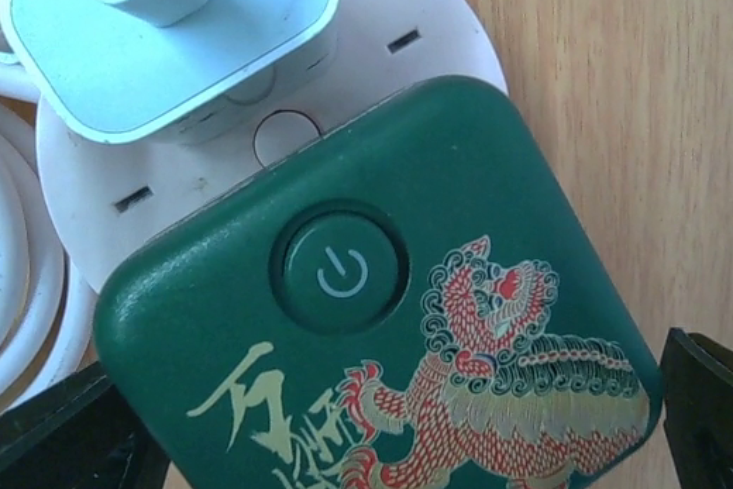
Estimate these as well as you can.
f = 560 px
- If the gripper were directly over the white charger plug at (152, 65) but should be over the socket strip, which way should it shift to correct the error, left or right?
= right
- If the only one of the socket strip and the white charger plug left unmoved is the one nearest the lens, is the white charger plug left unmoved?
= yes
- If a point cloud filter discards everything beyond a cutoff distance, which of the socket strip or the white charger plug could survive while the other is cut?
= the white charger plug
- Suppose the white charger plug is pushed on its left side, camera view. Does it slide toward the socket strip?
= yes
